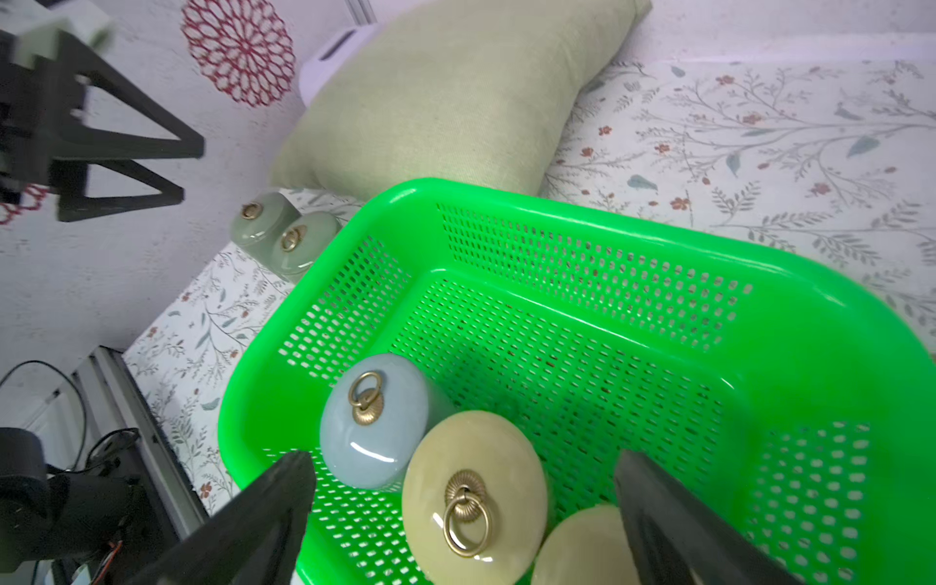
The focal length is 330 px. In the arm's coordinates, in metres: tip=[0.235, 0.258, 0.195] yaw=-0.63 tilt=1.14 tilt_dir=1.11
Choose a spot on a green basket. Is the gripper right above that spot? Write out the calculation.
Green basket: at (687, 346)
Spot straight below the gripper: (525, 506)
Offset right in the image ≈ 0.118 m
Offset up in the image ≈ 0.100 m
Image right, in the arm's axes = (cos(yaw), sin(yaw)) = (cos(-0.63), sin(-0.63)) = (0.808, -0.589)
Image up, in the arm's axes = (-sin(yaw), cos(yaw)) = (0.589, 0.808)
Move = offset right * image right + offset up * image up = 0.118 * (0.808, -0.589) + 0.100 * (0.589, 0.808) = (0.154, 0.011) m
New position = tip + move = (0.235, 0.258) + (0.154, 0.011) = (0.389, 0.269) m
Length of the move = sqrt(0.154^2 + 0.011^2) = 0.154 m
Lined up (within 0.02 m)? 0.154 >= 0.02, so no
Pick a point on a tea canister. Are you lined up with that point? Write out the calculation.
Tea canister: at (476, 494)
Spot straight below the gripper: (525, 506)
Offset right in the image ≈ -0.023 m
Offset up in the image ≈ 0.004 m
Image right, in the arm's axes = (cos(yaw), sin(yaw)) = (cos(-0.63), sin(-0.63)) = (0.808, -0.589)
Image up, in the arm's axes = (-sin(yaw), cos(yaw)) = (0.589, 0.808)
Move = offset right * image right + offset up * image up = -0.023 * (0.808, -0.589) + 0.004 * (0.589, 0.808) = (-0.016, 0.017) m
New position = tip + move = (0.235, 0.258) + (-0.016, 0.017) = (0.219, 0.275) m
Length of the move = sqrt((-0.016)^2 + 0.017^2) = 0.023 m
Lined up (within 0.02 m)? 0.023 >= 0.02, so no
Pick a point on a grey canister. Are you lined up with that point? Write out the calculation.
Grey canister: at (264, 218)
Spot straight below the gripper: (525, 506)
Offset right in the image ≈ -0.286 m
Offset up in the image ≈ 0.280 m
Image right, in the arm's axes = (cos(yaw), sin(yaw)) = (cos(-0.63), sin(-0.63)) = (0.808, -0.589)
Image up, in the arm's axes = (-sin(yaw), cos(yaw)) = (0.589, 0.808)
Move = offset right * image right + offset up * image up = -0.286 * (0.808, -0.589) + 0.280 * (0.589, 0.808) = (-0.066, 0.395) m
New position = tip + move = (0.235, 0.258) + (-0.066, 0.395) = (0.169, 0.653) m
Length of the move = sqrt((-0.066)^2 + 0.395^2) = 0.400 m
Lined up (within 0.02 m)? 0.400 >= 0.02, so no
